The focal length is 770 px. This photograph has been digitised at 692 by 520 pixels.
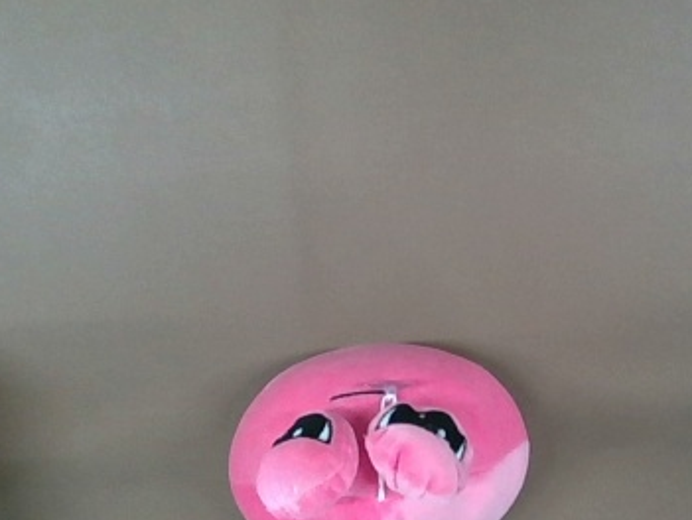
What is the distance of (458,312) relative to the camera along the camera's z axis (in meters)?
0.536

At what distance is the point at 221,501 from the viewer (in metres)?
0.570

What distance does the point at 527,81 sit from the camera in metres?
0.514

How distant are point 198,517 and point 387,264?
0.238m

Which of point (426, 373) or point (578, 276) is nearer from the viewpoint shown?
point (426, 373)

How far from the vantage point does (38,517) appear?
23.14 inches

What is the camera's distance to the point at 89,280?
563 mm

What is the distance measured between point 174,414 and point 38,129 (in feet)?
0.727

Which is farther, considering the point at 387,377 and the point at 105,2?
the point at 105,2

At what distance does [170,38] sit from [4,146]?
140 millimetres

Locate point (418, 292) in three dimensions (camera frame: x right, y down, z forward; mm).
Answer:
(52, 23, 537)

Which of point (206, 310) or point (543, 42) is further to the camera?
point (206, 310)

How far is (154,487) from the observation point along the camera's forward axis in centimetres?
57.5

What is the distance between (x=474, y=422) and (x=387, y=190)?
0.179m

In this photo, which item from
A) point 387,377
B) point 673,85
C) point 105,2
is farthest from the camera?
point 105,2

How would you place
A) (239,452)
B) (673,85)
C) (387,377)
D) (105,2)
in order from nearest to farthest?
1. (387,377)
2. (239,452)
3. (673,85)
4. (105,2)

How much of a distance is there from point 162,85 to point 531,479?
38.2cm

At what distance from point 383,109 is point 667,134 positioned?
19.5 centimetres

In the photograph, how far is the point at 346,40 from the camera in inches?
20.69

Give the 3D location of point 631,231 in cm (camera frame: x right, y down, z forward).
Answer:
(19.9, -2.0, 51.6)

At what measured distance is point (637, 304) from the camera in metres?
0.520

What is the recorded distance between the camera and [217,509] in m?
0.571

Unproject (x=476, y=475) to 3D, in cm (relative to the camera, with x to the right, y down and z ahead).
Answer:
(7.4, 12.3, 42.3)
